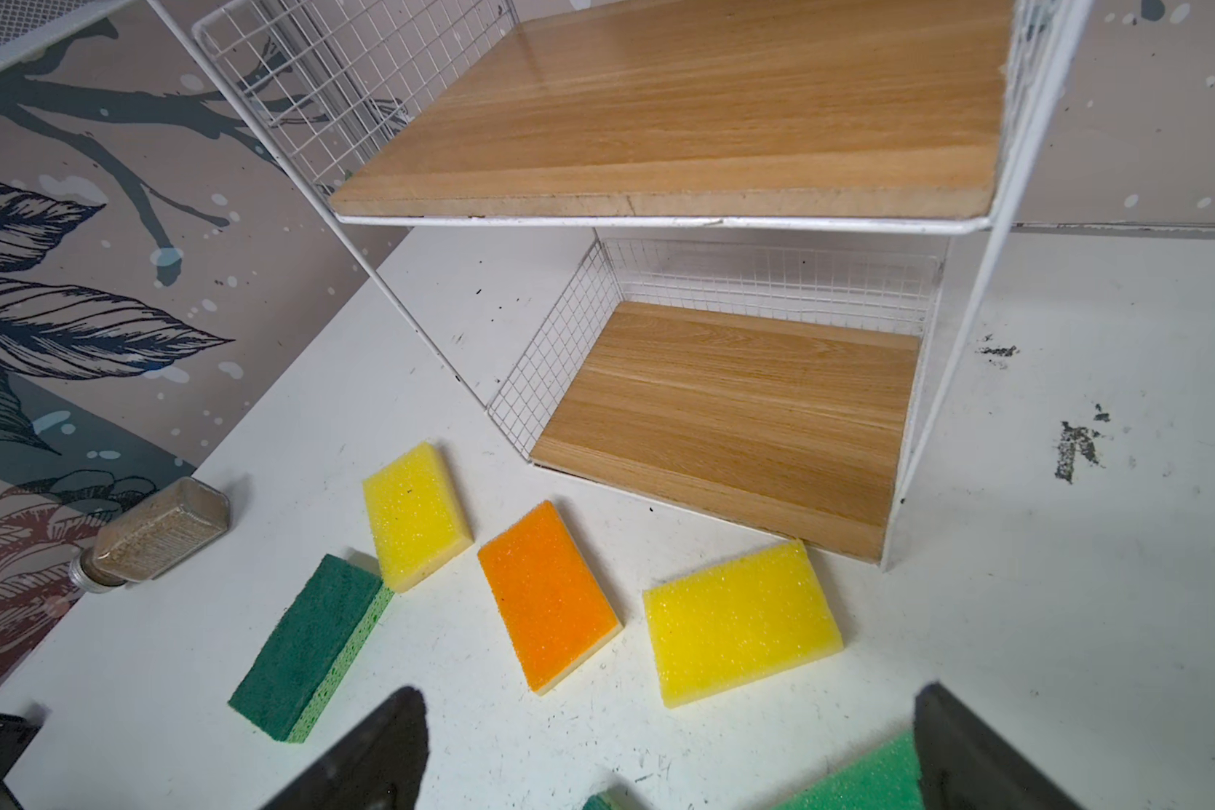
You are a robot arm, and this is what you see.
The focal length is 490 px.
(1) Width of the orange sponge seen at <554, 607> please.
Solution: Approx. 6.9 cm.
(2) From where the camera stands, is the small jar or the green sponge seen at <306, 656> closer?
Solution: The green sponge.
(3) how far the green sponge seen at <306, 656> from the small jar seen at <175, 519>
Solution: Approx. 21.9 cm.
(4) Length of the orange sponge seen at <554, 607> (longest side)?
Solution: Approx. 11.5 cm.
